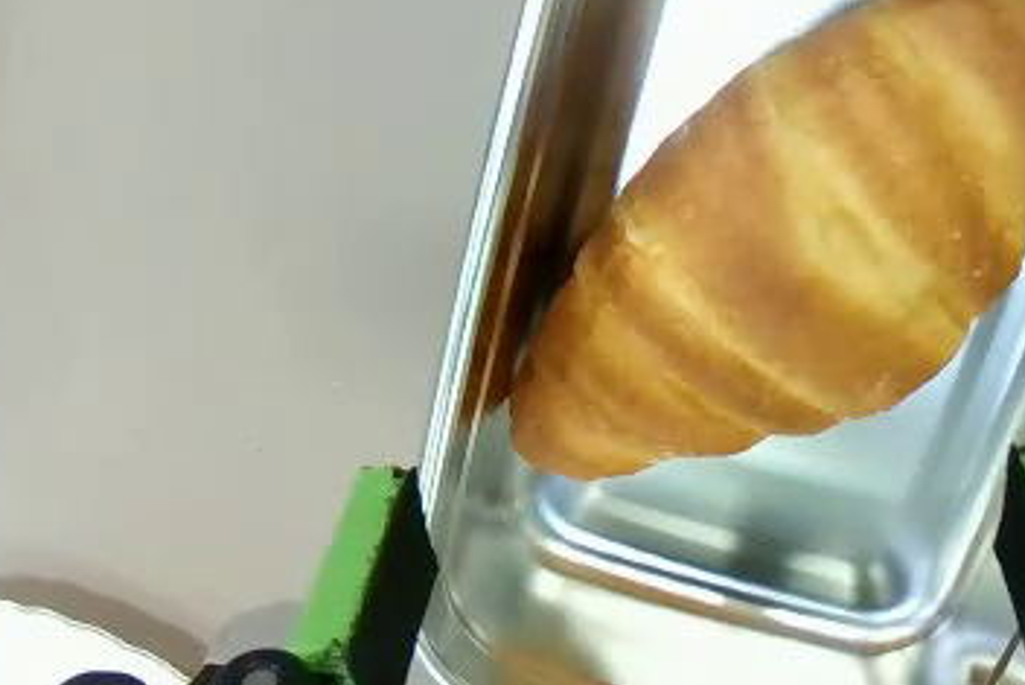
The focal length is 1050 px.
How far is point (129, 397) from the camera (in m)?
0.255
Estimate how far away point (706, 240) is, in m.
0.178
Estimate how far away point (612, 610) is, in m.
0.234
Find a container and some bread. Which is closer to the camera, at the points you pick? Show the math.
Container: at (770, 622), depth: about 23.6 cm
Bread: at (805, 252), depth: about 17.3 cm
Depths: 17.3 < 23.6
Closer to the camera: bread
